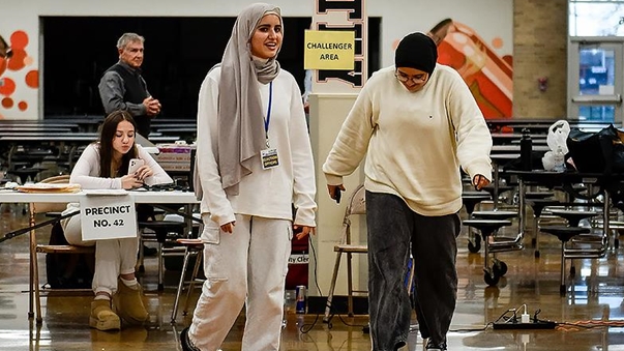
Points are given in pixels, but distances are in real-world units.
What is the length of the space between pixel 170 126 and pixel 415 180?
11.9 metres

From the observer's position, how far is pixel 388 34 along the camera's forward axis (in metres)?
21.9

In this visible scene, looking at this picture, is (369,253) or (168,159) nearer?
(369,253)

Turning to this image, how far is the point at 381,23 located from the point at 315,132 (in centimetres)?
1549

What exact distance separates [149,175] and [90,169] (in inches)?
15.4

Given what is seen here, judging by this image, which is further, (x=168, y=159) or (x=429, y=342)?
(x=168, y=159)

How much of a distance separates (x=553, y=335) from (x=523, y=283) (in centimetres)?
197

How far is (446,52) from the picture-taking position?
21756 mm

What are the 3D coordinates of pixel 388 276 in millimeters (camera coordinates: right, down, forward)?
(322, 427, 5161)

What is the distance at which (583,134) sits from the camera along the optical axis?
791 centimetres

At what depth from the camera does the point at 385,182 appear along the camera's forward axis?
517 cm

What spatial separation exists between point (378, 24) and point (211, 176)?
706 inches

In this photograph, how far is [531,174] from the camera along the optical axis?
795 cm

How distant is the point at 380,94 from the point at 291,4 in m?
16.9

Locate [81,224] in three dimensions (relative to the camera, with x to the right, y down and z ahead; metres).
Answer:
(-1.15, 0.24, 6.15)

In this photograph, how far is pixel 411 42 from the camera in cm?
510

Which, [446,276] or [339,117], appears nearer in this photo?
[446,276]

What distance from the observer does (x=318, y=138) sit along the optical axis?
6.67 meters

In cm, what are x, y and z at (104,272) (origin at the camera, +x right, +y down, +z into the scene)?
(-107, 50, 636)

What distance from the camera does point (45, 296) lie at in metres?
7.32

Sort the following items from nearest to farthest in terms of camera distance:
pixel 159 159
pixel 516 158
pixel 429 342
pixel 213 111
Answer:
pixel 213 111, pixel 429 342, pixel 159 159, pixel 516 158

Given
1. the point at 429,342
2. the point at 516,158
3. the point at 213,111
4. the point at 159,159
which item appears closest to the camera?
the point at 213,111

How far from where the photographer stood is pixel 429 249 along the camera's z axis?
5.24 m
